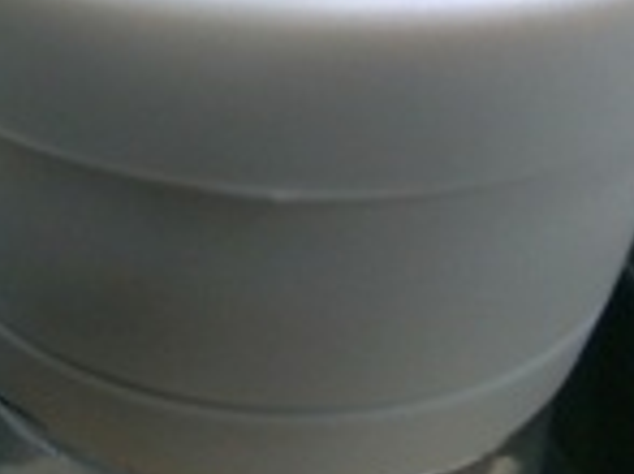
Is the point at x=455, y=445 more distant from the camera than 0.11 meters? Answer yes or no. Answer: No.
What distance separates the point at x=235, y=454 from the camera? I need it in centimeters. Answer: 6.4 centimeters or so.
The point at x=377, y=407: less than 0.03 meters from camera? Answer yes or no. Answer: No.
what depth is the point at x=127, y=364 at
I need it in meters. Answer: I'd say 0.061 meters.
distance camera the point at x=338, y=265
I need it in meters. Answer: I'd say 0.056 meters.
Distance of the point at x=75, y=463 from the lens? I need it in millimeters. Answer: 68 millimeters, roughly.
